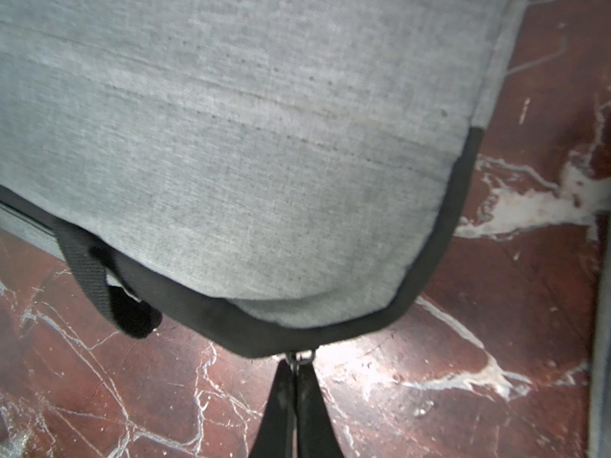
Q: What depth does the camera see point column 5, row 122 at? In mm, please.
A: Roughly 101 mm
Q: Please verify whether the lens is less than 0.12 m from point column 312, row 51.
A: Yes
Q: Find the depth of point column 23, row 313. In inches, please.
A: Roughly 6.8 in
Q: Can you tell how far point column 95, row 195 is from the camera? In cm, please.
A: Roughly 9.5 cm
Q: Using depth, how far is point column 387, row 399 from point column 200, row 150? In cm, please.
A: Roughly 12.9 cm
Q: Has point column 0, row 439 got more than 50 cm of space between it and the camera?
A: No
